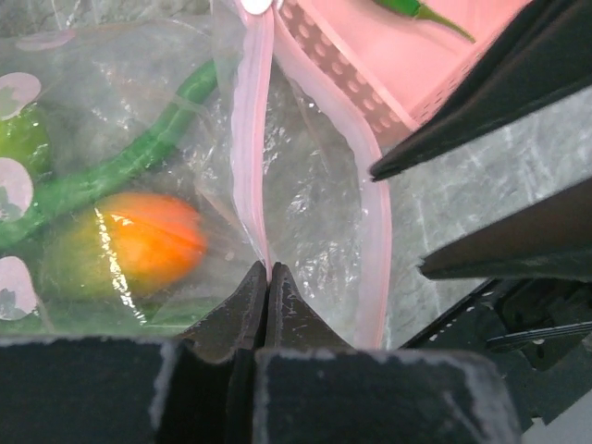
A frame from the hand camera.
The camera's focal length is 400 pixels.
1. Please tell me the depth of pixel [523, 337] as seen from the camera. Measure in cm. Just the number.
31.8
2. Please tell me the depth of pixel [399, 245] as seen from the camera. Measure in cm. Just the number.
31.2
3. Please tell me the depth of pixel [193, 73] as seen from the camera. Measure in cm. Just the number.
26.1
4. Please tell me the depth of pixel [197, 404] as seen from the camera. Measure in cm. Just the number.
4.3
